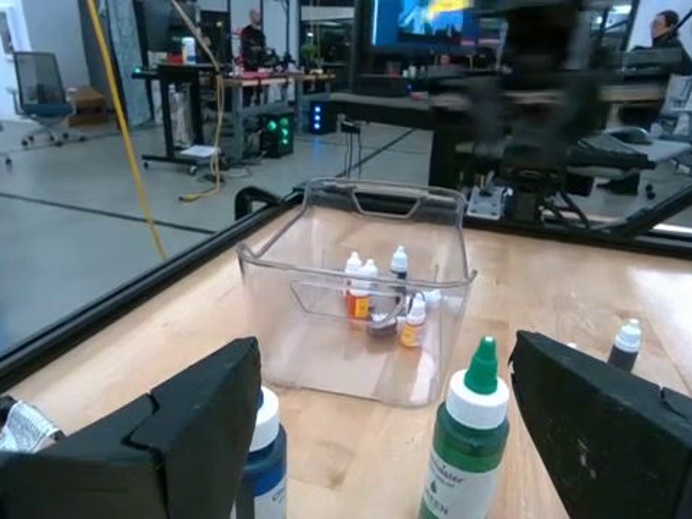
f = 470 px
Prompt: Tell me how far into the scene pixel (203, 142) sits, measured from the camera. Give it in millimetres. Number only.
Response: 3618

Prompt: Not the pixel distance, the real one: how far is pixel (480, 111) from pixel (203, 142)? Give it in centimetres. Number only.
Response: 354.7

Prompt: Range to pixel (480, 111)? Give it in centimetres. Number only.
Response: 38.1

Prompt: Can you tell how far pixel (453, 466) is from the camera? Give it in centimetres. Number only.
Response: 21.7

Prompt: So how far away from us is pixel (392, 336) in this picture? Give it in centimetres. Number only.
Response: 33.6

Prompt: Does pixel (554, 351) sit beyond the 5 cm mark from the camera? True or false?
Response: true

